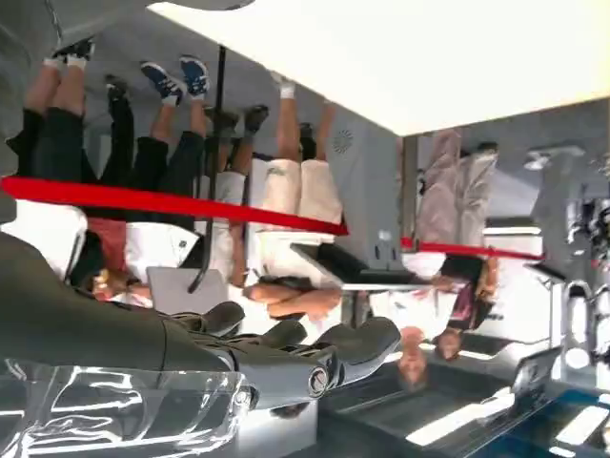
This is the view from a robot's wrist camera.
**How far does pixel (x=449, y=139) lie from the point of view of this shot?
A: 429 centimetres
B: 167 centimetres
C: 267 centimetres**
C

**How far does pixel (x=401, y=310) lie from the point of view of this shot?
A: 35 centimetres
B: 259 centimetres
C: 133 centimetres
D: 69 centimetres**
B

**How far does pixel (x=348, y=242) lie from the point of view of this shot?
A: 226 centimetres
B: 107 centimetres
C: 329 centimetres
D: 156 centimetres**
D

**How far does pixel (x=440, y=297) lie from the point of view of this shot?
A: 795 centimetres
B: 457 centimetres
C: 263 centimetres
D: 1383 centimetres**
C

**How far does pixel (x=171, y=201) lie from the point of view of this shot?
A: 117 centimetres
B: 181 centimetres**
A

